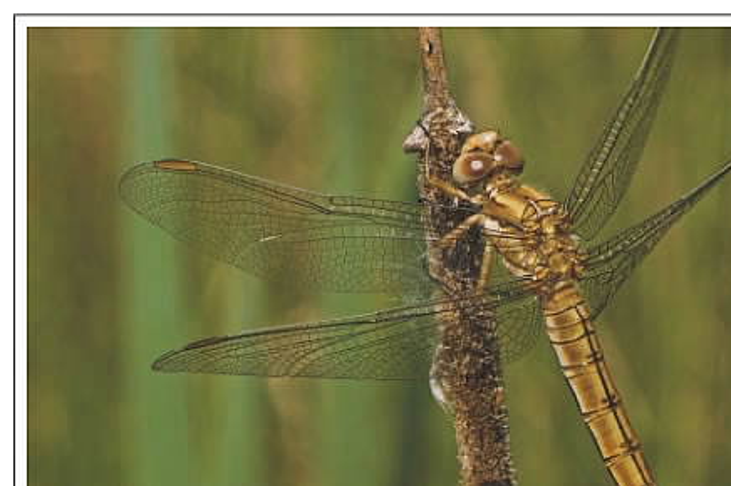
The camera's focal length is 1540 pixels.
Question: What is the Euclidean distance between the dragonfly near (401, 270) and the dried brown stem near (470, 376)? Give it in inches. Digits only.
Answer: 0.8

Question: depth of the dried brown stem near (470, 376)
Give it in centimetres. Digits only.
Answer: 11.4

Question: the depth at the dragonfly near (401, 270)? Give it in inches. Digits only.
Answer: 5.2

